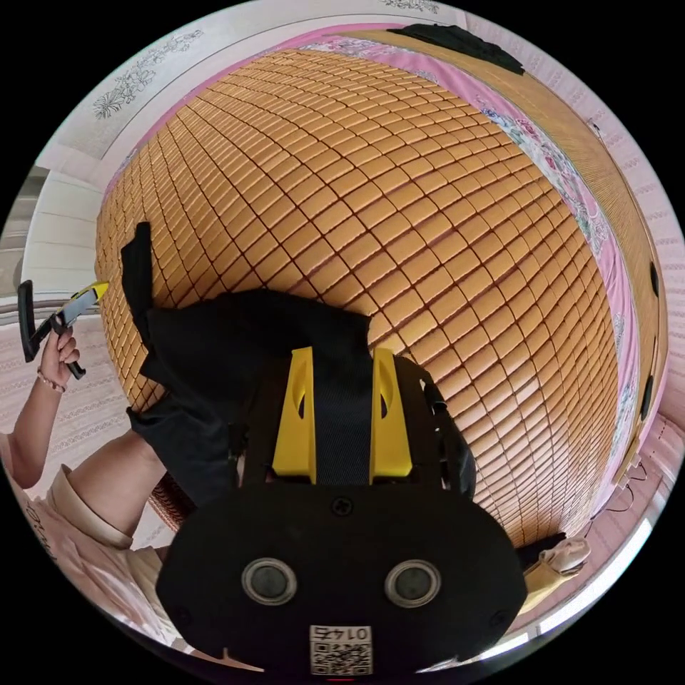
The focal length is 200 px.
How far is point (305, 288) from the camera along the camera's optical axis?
0.191 metres

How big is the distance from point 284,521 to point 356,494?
0.021 meters

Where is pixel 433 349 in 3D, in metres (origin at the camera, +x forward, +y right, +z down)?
(0.185, 0.086, 0.002)

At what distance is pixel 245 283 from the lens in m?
0.197

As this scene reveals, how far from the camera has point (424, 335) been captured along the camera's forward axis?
0.608 ft

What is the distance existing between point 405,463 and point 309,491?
0.033 m

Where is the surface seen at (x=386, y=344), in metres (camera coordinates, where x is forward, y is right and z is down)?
(0.189, 0.039, -0.004)

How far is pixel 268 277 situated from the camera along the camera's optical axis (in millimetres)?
193

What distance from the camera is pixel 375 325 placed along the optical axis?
0.618 ft

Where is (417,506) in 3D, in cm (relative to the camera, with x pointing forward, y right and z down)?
(4.2, 1.9, 4.3)

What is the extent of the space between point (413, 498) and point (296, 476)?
37mm

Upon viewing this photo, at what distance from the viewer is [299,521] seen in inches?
1.54

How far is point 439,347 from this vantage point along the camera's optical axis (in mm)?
185

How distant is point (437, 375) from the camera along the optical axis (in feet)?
0.611

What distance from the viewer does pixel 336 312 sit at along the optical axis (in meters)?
0.181
